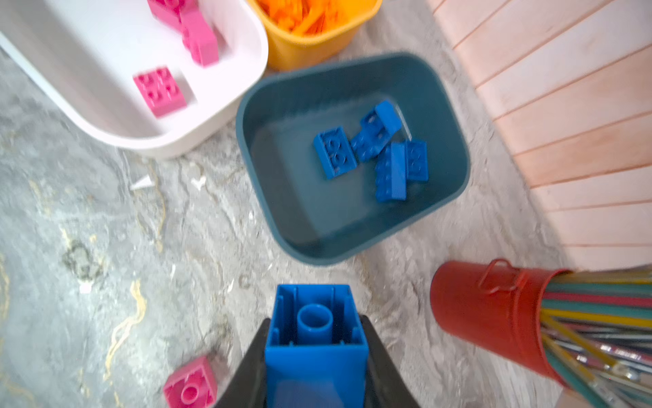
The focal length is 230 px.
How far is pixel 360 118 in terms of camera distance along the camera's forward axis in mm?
295

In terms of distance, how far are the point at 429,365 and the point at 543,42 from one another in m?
0.447

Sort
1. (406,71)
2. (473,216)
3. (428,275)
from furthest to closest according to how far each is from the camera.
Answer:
(473,216), (428,275), (406,71)

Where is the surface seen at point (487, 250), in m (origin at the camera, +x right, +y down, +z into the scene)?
(0.267, 0.069, 0.341)

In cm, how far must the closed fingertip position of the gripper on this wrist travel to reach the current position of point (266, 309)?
15.7

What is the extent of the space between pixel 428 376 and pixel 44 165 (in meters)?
0.453

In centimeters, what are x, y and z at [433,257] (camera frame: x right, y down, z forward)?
(16.8, 7.2, 30.8)

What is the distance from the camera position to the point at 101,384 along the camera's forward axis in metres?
0.188

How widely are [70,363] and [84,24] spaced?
286 millimetres

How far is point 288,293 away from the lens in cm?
9.5

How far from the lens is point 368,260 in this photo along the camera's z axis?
278 mm

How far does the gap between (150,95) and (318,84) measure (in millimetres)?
158

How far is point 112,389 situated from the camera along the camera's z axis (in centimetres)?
19.0

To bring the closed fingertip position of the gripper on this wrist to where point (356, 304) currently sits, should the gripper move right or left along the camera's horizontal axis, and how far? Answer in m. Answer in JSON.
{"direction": "right", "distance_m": 0.056}

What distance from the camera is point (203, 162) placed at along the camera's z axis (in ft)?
0.776

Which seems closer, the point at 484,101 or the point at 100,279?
the point at 100,279

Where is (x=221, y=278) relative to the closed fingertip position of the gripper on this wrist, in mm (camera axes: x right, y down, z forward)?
(-86, 22, 133)

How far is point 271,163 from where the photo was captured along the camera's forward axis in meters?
0.253

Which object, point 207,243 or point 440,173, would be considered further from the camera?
point 440,173

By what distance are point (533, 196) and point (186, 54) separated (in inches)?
21.87

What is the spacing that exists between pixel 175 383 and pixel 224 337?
0.152 feet

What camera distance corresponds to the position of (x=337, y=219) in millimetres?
267

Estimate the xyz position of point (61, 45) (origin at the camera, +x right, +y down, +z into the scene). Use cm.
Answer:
(-22.9, -13.5, 21.0)

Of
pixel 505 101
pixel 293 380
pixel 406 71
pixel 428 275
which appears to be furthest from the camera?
pixel 505 101

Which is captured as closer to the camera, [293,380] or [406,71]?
[293,380]

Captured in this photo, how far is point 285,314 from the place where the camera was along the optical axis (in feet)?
0.310

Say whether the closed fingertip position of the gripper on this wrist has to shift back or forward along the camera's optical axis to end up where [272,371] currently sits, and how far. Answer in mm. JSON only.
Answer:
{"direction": "back", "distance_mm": 24}
